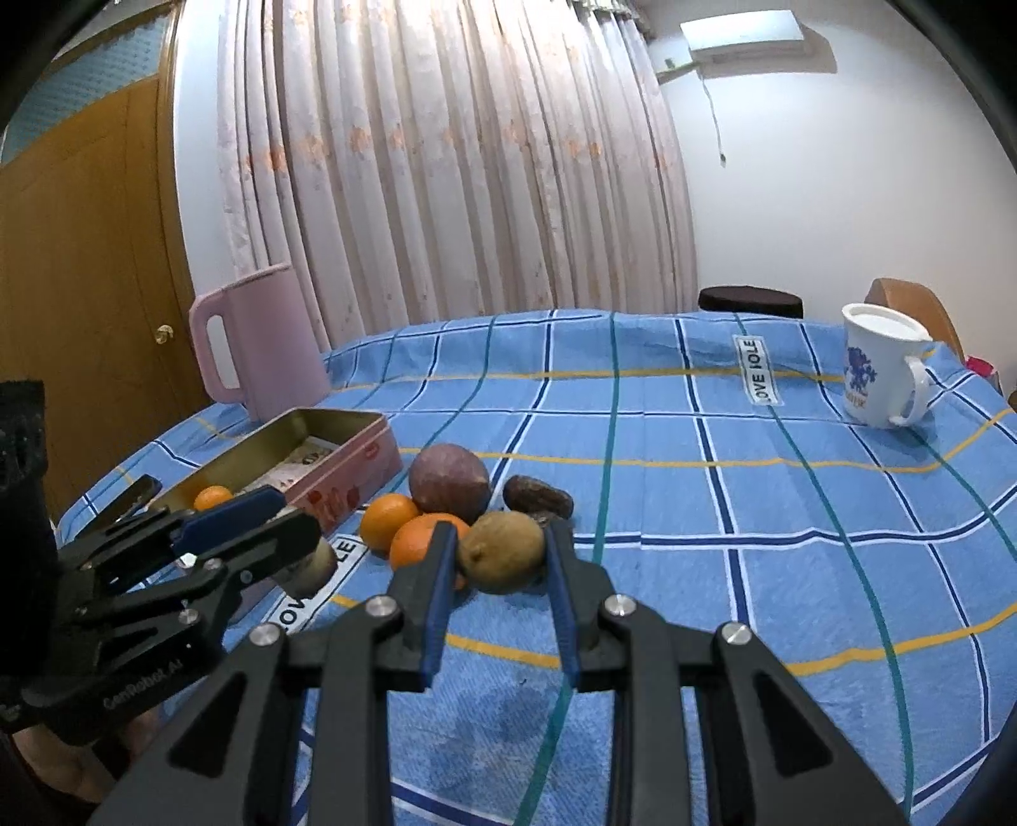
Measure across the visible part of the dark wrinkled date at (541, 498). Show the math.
Physical span: about 4.2 cm
Edges: (503, 489), (574, 507)
Span in pixels = sqrt((574 - 503)^2 + (507 - 489)^2) = 73 px
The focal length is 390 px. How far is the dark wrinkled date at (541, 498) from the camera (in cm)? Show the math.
Distance = focal length * physical span / span in pixels = 390 * 4.2 / 73 = 22.4 cm
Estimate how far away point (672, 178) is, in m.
1.83
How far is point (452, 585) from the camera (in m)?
0.10
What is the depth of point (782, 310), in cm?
149.2
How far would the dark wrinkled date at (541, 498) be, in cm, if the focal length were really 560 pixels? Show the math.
Distance = focal length * physical span / span in pixels = 560 * 4.2 / 73 = 32.2 cm
